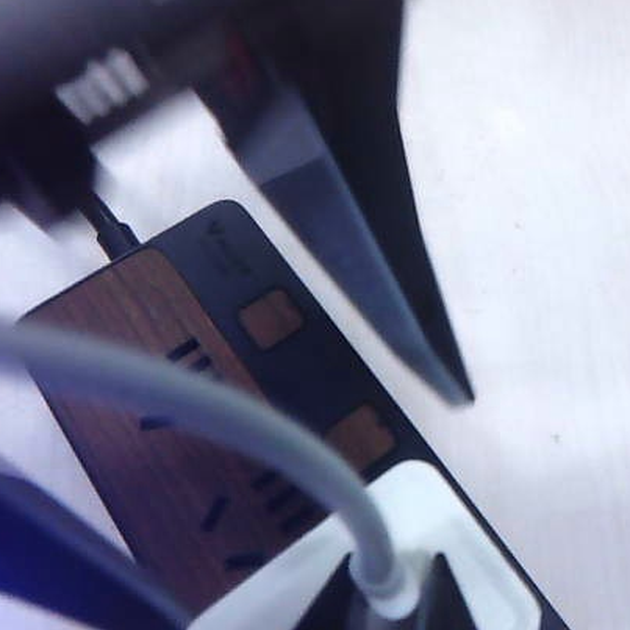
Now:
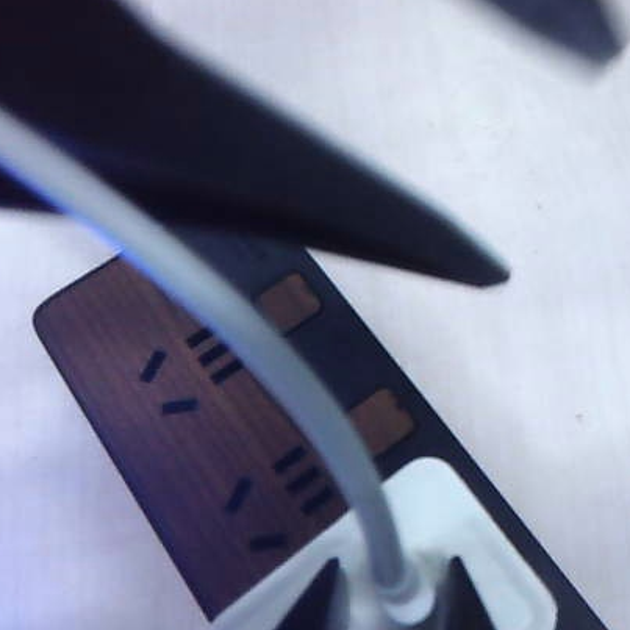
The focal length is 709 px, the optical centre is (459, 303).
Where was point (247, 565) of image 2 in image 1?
[221, 582]
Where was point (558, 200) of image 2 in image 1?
[540, 219]
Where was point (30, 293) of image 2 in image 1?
[12, 307]
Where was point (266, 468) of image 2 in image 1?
[244, 485]
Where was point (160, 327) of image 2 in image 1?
[140, 340]
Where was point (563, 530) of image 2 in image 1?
[541, 548]
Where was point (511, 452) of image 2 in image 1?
[490, 469]
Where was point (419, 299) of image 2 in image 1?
hidden
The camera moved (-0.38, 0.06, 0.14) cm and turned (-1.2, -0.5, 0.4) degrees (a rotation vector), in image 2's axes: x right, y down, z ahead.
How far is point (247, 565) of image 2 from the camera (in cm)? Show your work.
Same point in image 1: (221, 582)
Lens distortion: small
Corrected for the turn = (221, 582) rotated by (1.2, 0.5, -0.4) degrees = (232, 566)
Shift in x = 232 - 247 = -15 px
Pixels from centre = 232 - 459 = -227 px
Depth = (focal length * move right - pixels from centre * move ahead) / shift = (709 * (-0.38) - (-227) * 0.14) / (-15) = (-269.42 - (-31.78)) / (-15) = -237.64 / (-15) = 15.8 cm
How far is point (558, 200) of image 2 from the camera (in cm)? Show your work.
Same point in image 1: (540, 219)
Lens distortion: small
Corrected for the turn = (540, 219) rotated by (1.2, 0.5, -0.4) degrees = (546, 203)
Shift in x = 546 - 558 = -12 px
Pixels from centre = 546 - 459 = 87 px
Depth = (focal length * move right - pixels from centre * move ahead) / shift = (709 * (-0.38) - 87 * 0.14) / (-12) = (-269.42 - 12.18) / (-12) = -281.6 / (-12) = 23.5 cm
